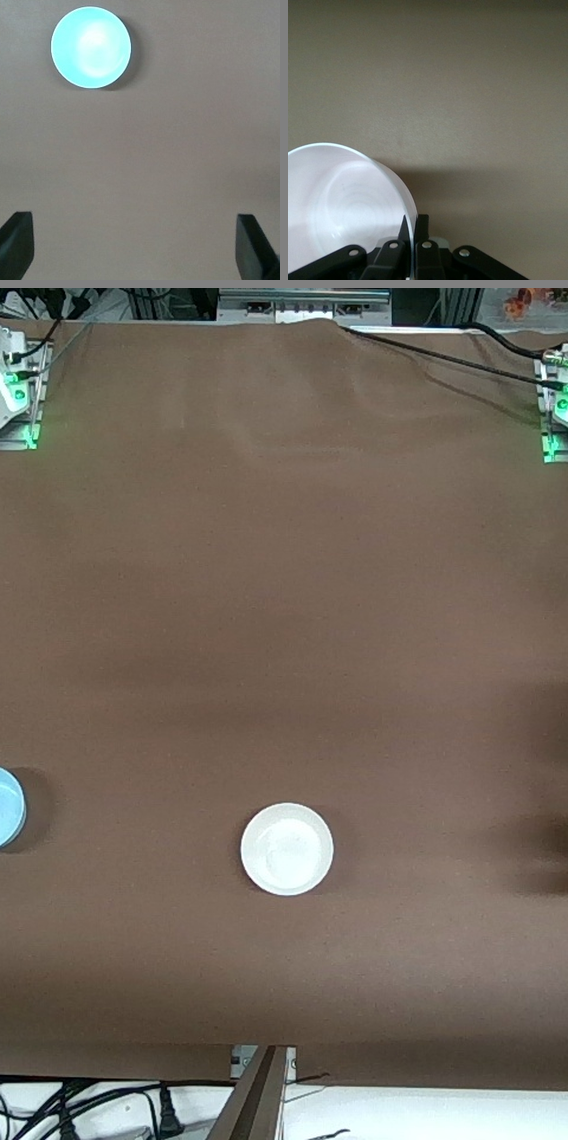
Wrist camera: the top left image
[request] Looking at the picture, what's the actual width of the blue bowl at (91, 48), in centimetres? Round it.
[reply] 12 centimetres.
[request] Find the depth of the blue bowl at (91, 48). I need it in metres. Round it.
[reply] 0.55 metres.
